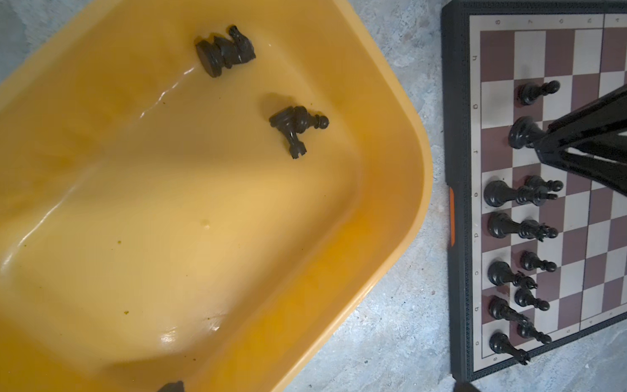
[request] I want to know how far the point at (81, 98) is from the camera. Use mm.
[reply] 136mm
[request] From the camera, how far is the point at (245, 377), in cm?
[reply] 15.8cm
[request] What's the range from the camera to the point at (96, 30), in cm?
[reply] 11.8cm
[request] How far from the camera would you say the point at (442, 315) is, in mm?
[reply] 245mm
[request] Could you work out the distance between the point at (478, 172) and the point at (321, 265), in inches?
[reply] 5.7in
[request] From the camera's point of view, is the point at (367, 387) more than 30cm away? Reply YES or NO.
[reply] NO
